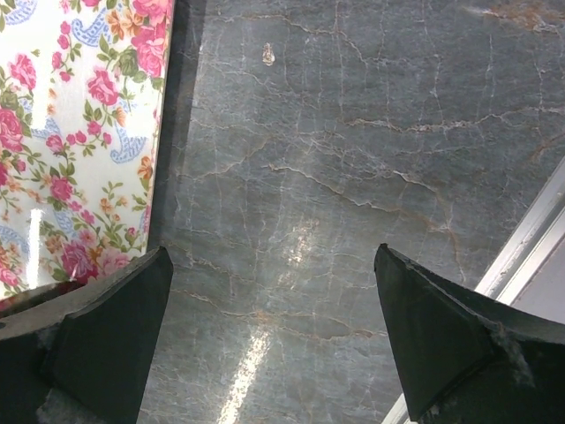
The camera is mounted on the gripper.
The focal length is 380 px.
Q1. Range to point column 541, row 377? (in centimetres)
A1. I'd estimate 5.7 centimetres.

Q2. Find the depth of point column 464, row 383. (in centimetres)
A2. I'd estimate 8.0 centimetres.

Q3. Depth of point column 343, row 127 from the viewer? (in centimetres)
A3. I'd estimate 19.7 centimetres.

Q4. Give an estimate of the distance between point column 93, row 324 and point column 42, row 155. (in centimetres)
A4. My estimate is 20.2 centimetres.

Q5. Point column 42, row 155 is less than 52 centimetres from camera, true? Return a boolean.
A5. True

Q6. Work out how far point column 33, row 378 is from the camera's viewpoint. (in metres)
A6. I'd say 0.064 metres.

